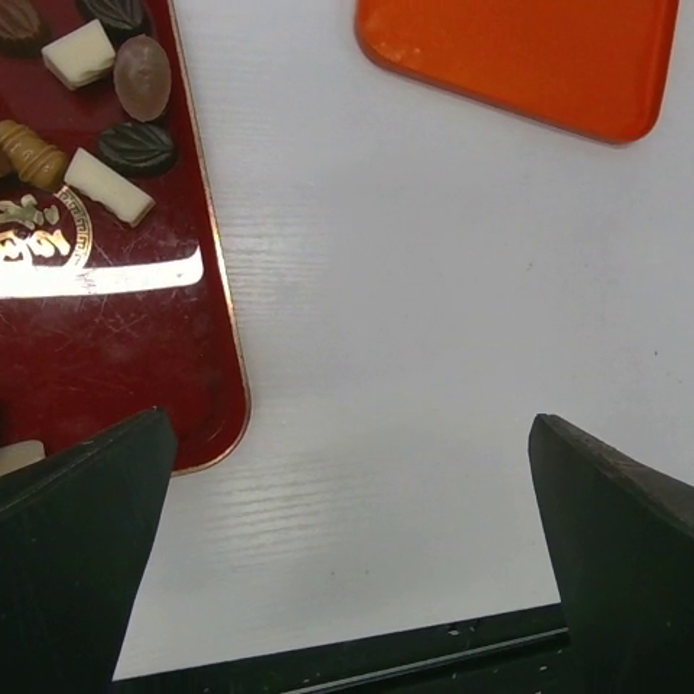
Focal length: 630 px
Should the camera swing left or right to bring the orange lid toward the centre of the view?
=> Right
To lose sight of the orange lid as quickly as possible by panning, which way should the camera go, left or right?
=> Left
